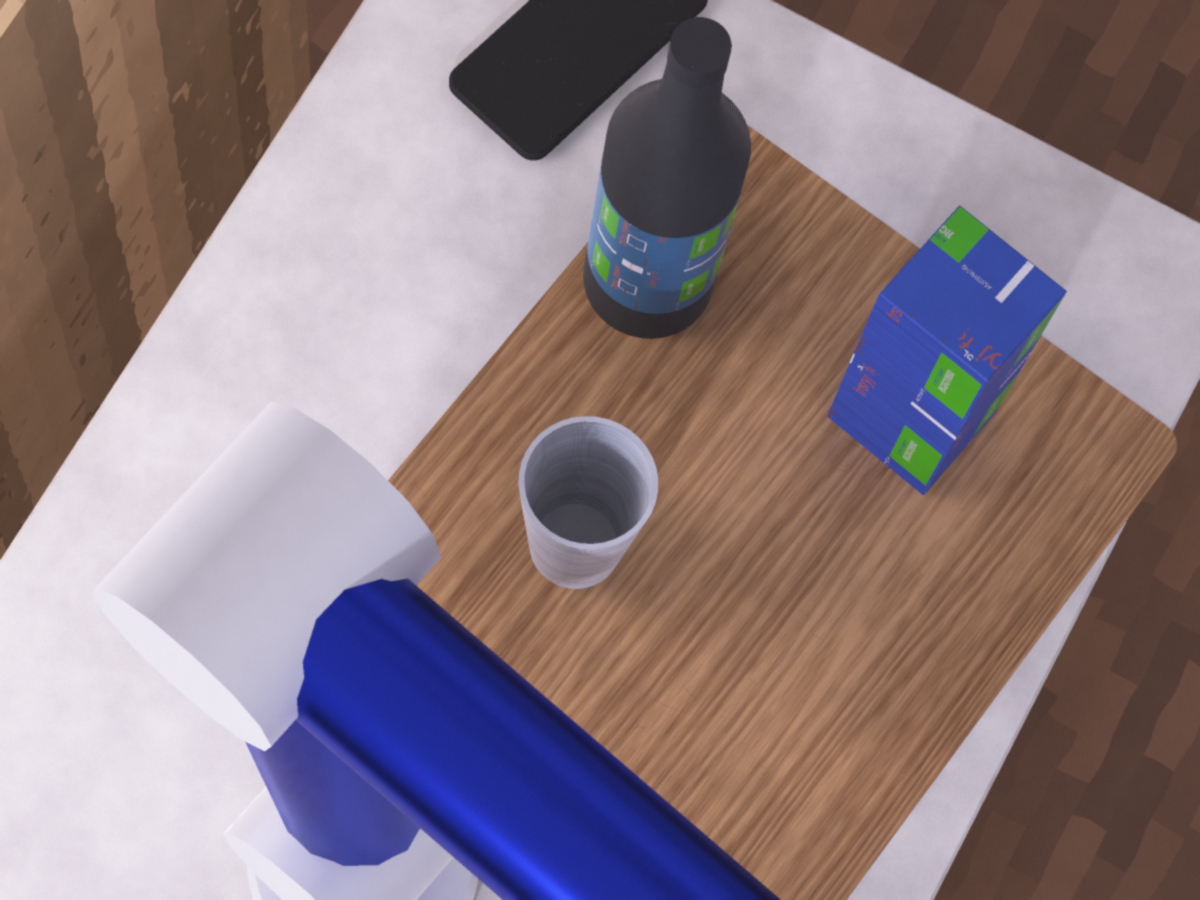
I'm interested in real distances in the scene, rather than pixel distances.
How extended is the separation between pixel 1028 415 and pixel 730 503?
18.2cm

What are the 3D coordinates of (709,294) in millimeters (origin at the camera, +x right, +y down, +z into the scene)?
(62, -89, 1706)

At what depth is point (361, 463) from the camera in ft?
3.783

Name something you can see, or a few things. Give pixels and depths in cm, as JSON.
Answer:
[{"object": "box", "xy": [943, 349], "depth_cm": 152.9}]

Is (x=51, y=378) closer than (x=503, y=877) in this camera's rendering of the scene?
No

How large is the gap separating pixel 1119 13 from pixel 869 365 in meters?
1.031

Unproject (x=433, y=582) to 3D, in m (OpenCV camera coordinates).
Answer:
(-0.093, 0.074, 1.665)

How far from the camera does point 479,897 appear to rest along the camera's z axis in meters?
1.611

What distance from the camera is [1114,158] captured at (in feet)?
8.204

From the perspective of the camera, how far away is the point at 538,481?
63.81 inches

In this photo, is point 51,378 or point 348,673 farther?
point 51,378

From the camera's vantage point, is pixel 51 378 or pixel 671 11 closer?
pixel 671 11

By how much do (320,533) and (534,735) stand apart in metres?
0.113

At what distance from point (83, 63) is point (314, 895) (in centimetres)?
59.1

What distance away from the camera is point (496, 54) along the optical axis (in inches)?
69.40

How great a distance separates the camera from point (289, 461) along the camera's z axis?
115.3cm

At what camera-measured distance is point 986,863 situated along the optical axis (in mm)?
2301

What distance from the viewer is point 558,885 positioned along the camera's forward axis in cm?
113.9
